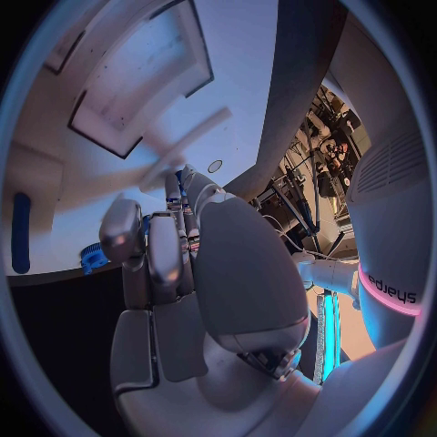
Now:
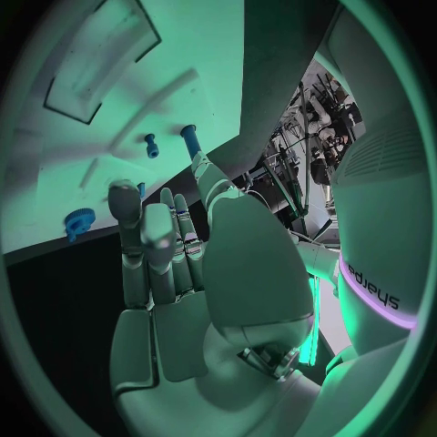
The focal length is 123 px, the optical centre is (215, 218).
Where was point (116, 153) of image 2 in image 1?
[144, 189]
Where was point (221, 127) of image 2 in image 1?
[242, 159]
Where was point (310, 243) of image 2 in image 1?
[326, 260]
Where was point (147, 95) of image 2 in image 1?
[183, 131]
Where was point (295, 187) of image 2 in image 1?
[305, 205]
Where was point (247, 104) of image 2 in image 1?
[265, 136]
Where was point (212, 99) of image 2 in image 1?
[239, 135]
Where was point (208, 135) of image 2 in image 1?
[231, 168]
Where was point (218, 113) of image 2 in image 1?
[241, 147]
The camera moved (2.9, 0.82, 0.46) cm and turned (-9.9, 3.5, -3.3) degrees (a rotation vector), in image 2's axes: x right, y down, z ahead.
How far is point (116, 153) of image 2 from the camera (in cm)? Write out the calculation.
Same point in image 1: (144, 189)
Lens distortion: too large to triangulate
Estimated depth ≈ 10.3 cm
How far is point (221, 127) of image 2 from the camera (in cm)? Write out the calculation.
Same point in image 1: (242, 159)
Lens distortion: too large to triangulate
Estimated depth ≈ 17.6 cm
